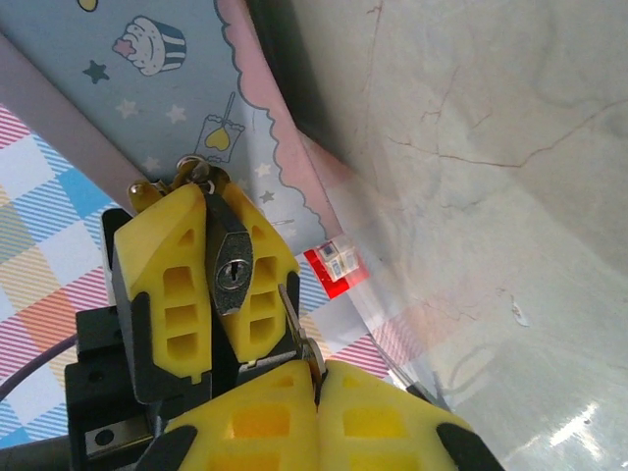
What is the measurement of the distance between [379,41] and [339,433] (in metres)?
0.094

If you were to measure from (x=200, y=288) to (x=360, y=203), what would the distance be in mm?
118

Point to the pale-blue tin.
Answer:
[148,88]

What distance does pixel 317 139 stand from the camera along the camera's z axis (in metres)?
0.235

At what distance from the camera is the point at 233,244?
0.408 feet

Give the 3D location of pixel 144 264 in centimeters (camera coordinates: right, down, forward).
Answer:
(-5.0, 0.8, 11.8)

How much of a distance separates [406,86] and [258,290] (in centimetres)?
8.4

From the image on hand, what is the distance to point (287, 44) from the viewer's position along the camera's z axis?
0.595 feet

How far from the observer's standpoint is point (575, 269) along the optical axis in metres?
0.079

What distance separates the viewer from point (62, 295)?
67.1cm

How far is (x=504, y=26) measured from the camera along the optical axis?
0.205 feet

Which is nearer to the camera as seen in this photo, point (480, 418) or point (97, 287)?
point (480, 418)

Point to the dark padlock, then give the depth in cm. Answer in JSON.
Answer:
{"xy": [233, 267], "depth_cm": 12.8}

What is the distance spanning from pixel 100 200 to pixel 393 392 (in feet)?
2.377

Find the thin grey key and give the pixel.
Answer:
(292,312)

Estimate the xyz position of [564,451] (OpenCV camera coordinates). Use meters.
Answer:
(0.092, 0.077, 0.137)

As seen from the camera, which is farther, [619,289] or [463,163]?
[463,163]

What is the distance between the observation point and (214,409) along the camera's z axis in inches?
2.70

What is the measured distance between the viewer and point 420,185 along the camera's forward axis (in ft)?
0.424

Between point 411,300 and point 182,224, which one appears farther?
point 411,300
